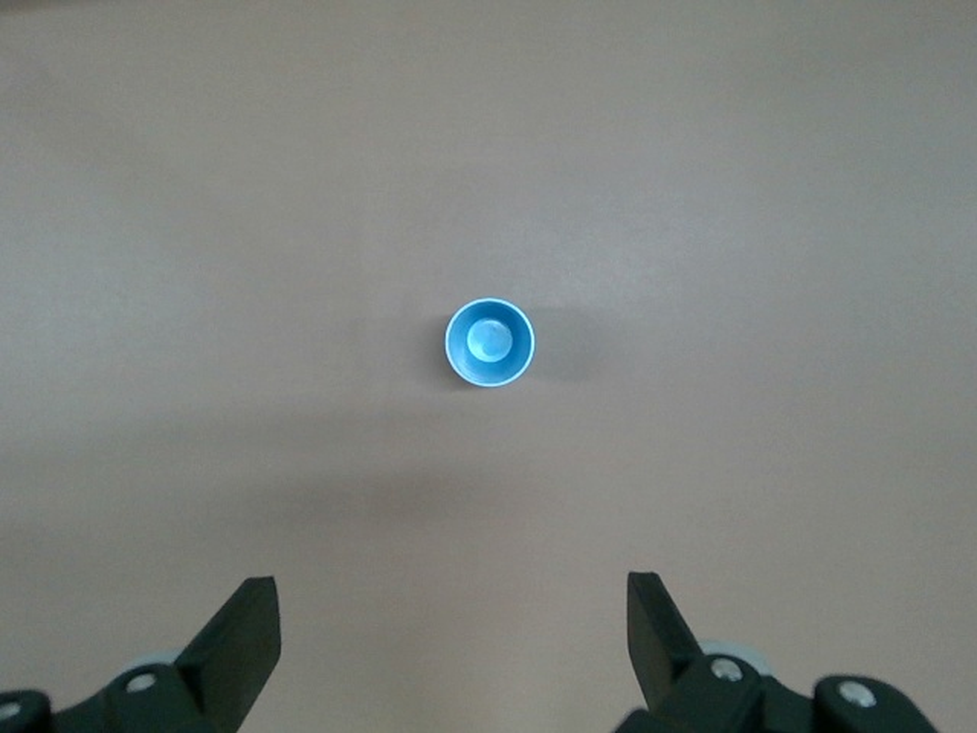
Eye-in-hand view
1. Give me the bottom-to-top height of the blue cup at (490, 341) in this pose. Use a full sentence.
In this pose, the height of the blue cup at (490, 341) is 4.0 cm.
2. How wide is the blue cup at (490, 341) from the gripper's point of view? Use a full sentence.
The blue cup at (490, 341) is roughly 8.6 cm across.
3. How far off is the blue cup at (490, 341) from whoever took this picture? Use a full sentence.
Relative to the camera, the blue cup at (490, 341) sits at a depth of 61.7 cm.
